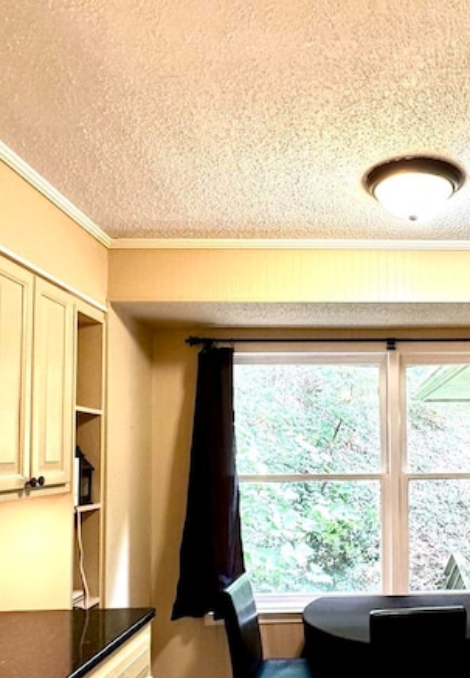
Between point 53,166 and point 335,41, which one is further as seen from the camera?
point 53,166

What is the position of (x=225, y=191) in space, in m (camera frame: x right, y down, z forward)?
(-0.01, -0.54, 2.38)

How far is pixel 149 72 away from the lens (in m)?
1.69

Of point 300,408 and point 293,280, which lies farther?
point 300,408

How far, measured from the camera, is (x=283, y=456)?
343cm

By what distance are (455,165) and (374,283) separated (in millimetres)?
831

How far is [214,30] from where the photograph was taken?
1509 mm

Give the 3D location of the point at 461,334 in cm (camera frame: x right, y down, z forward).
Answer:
(131, -2, 330)

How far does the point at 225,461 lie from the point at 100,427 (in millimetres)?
808

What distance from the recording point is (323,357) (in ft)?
11.3

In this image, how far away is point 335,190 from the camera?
7.56 feet

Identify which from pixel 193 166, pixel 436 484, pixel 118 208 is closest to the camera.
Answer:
pixel 193 166

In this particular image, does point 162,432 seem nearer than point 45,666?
No

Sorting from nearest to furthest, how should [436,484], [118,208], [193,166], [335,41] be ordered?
1. [335,41]
2. [193,166]
3. [118,208]
4. [436,484]

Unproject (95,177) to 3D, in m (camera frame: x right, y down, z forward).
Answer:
(-0.47, -0.55, 2.34)

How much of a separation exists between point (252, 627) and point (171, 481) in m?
0.95

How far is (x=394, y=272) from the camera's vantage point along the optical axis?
2.80m

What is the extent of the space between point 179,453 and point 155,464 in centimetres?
14

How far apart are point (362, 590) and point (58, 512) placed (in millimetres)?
1802

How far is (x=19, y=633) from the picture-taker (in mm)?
2030

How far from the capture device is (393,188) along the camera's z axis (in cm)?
210

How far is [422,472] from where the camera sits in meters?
3.28

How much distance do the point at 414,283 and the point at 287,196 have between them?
2.63ft
